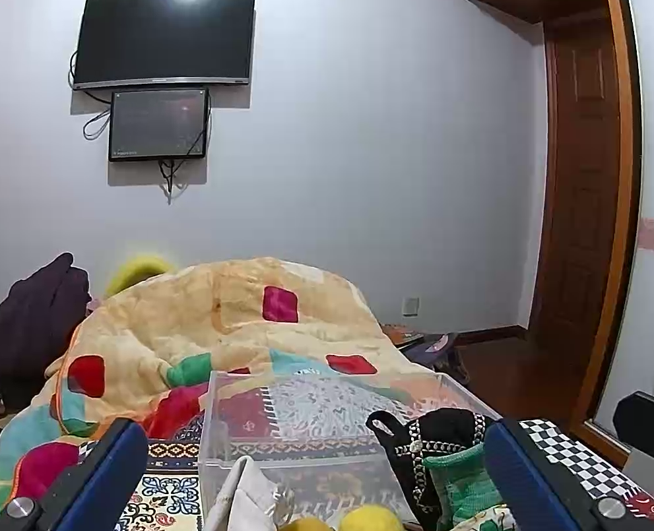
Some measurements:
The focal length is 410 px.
camera to the point at (19, 369) longer than camera to the point at (311, 135)?
no

The point at (119, 391) closer than the point at (330, 419)?
no

nearer the camera? the point at (591, 421) or the point at (578, 327)
Reply in plain English.
Comparing the point at (591, 421) with the point at (578, 327), the nearer to the camera is the point at (591, 421).

How much distance separates the camera from the point at (249, 213)? Reply in plain English.
The z-distance from the camera to the point at (249, 213) is 1.71 m.

In the actual world, the point at (578, 327) is how far from the point at (311, 135)? Reply in plain English.
Going straight from the point at (578, 327) to the point at (311, 135) covers 1.72 m.

